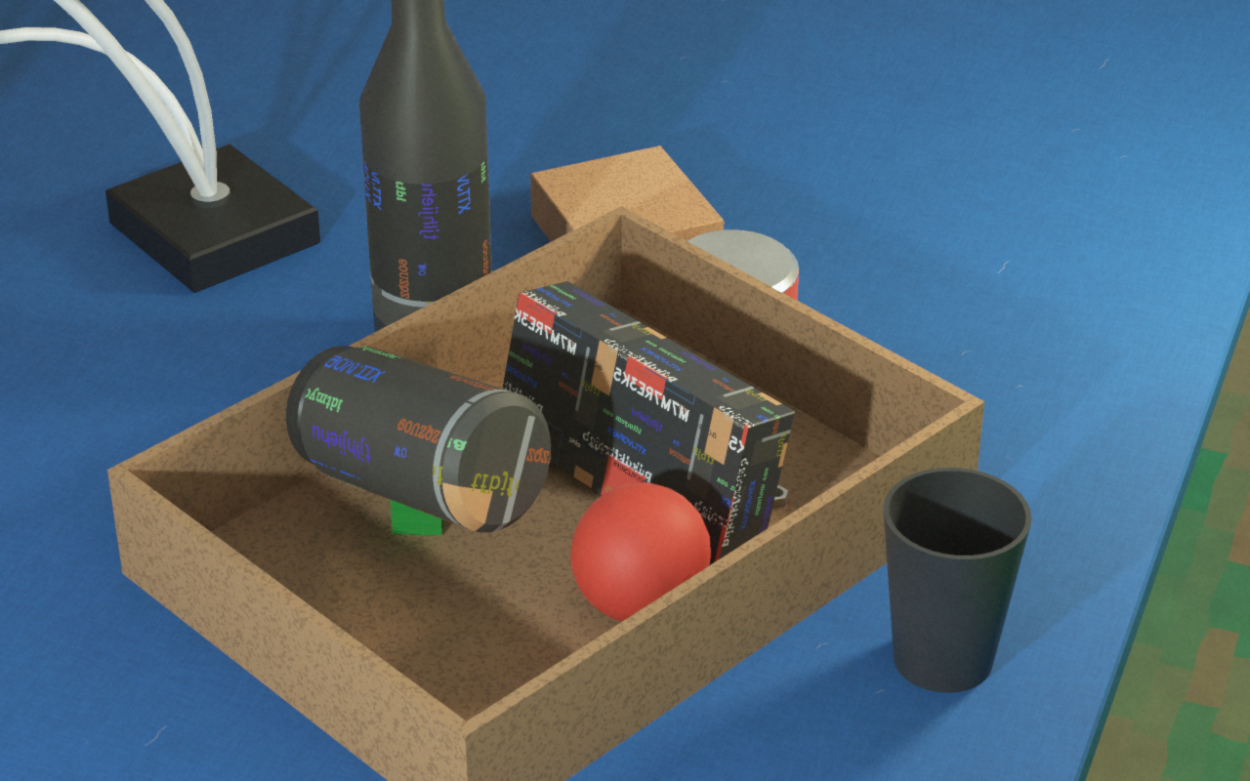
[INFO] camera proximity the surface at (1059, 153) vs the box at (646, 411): The box at (646, 411).
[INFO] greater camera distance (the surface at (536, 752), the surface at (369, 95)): The surface at (369, 95).
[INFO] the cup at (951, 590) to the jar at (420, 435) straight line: 0.30 m.
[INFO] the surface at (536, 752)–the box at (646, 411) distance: 0.25 m.
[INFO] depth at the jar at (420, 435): 1.41 m.
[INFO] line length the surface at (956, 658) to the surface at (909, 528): 0.07 m.
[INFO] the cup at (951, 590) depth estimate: 1.36 m.
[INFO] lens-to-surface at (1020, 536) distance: 1.36 m.
